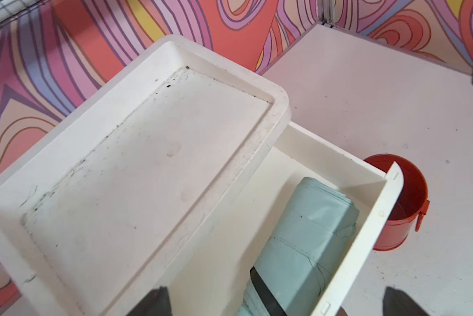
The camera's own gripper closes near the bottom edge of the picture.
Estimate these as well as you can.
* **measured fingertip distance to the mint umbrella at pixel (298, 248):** 17 centimetres
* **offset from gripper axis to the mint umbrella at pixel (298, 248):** right by 2 centimetres, down by 11 centimetres
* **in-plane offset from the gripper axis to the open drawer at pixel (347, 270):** right by 6 centimetres, down by 9 centimetres
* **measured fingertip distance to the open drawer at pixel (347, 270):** 14 centimetres
